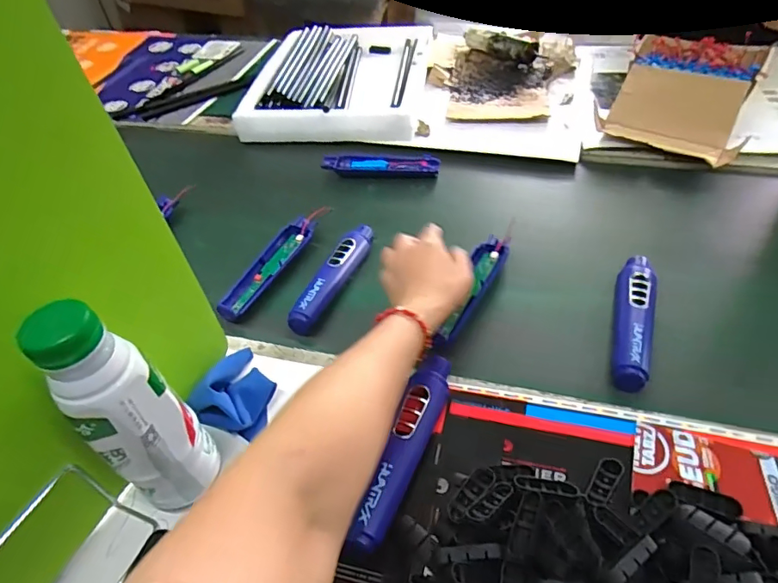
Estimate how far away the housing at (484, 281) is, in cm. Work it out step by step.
Edges: (493, 236), (444, 348)
Actual size ≈ 13.2 cm
Size in pixels = √((493 - 444)² + (348 - 236)²) = 122 px
Focal length ≈ 500 px
Depth = focal length · actual size / size in pixels = 500 · 13.2 / 122 = 54.1 cm
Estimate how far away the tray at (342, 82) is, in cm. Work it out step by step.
Edges: (239, 104), (422, 106)
Actual size ≈ 32.9 cm
Size in pixels = √((422 - 239)² + (106 - 104)²) = 183 px
Depth = focal length · actual size / size in pixels = 500 · 32.9 / 183 = 89.9 cm
